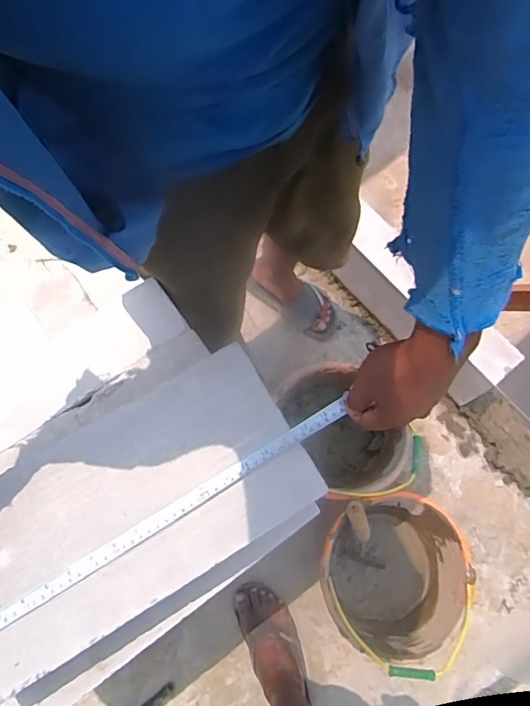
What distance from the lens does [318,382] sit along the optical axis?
1.168m

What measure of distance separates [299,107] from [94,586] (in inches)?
20.11

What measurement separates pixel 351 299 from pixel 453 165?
109.2cm

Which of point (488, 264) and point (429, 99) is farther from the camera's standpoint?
point (488, 264)

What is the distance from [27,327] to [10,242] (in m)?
0.257

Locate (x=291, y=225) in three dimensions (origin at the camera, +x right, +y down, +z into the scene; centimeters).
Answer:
(4.3, -20.9, 81.9)

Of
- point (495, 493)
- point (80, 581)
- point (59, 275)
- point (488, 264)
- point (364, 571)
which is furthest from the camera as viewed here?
point (59, 275)

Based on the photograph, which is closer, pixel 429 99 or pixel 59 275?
pixel 429 99

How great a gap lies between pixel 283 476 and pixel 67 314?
56.7 cm

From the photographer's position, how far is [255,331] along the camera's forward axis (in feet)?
4.515

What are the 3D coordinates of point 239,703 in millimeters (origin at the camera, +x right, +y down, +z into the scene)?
(-56, 764, 1088)

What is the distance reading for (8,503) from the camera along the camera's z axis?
52.9 cm

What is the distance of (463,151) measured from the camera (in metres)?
0.293

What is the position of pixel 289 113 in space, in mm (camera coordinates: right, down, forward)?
(23, -224, 468)

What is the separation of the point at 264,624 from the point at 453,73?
1.118 m

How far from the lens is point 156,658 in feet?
3.602

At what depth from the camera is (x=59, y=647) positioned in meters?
0.487

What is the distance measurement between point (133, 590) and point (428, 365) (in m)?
0.366

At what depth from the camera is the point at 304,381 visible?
117.3cm

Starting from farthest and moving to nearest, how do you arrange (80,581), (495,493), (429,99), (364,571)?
(495,493) → (364,571) → (80,581) → (429,99)

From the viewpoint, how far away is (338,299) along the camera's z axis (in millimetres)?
1403

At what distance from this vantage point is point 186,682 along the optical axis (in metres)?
1.104

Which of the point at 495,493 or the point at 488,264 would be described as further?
the point at 495,493
